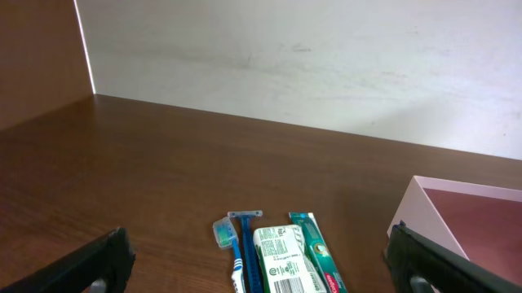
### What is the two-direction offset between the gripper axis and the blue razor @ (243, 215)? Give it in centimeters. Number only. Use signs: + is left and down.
2.2, 15.9

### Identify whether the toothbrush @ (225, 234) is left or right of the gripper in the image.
left

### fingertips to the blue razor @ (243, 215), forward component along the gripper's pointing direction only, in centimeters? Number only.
20.0

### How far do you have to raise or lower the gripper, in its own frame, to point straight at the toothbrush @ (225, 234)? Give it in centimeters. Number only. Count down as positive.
15.8

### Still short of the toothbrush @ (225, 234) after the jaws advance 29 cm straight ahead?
No

